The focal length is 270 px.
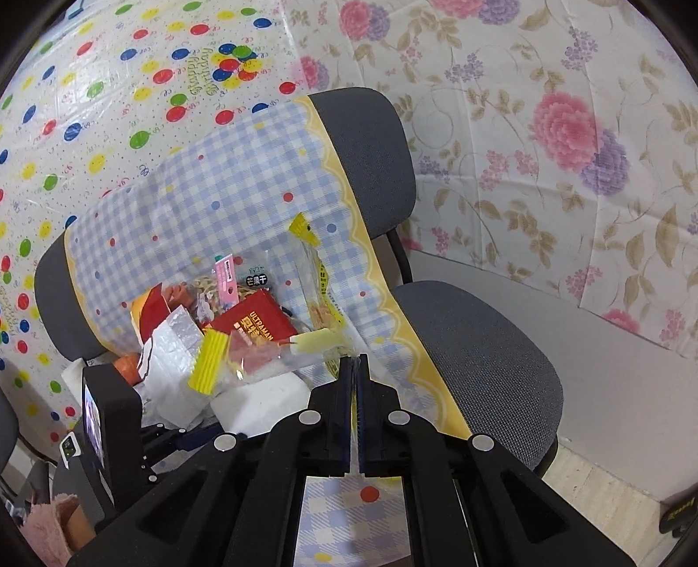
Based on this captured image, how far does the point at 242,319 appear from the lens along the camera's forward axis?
30.1 cm

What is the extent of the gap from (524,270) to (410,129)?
339mm

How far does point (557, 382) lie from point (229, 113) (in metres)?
0.80

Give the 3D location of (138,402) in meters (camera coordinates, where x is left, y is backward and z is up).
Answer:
(0.125, -0.112, -0.068)

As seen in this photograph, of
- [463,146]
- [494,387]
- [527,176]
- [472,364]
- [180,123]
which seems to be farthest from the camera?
[180,123]

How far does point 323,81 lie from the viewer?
56.6 cm

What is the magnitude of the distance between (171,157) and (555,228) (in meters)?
0.64

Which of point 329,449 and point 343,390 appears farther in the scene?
point 343,390

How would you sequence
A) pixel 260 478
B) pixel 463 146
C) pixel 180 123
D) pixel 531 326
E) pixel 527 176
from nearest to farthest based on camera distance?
pixel 260 478, pixel 527 176, pixel 463 146, pixel 531 326, pixel 180 123

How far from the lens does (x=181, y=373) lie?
25.7 cm

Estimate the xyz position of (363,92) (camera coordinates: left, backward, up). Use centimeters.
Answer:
(-2.3, -37.7, 32.6)

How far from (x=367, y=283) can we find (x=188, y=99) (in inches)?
24.28

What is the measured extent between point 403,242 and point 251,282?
39.9cm

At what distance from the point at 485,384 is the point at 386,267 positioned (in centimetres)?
30.8

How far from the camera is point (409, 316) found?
0.36m

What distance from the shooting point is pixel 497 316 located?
0.29 metres

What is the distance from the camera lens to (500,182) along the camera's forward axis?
1.210ft

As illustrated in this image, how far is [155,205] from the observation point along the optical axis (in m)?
0.36

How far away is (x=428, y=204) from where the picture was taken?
0.53 meters

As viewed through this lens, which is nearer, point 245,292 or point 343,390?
point 343,390

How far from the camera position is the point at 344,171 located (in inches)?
15.58

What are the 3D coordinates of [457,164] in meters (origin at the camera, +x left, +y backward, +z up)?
(-0.191, -0.422, 0.213)
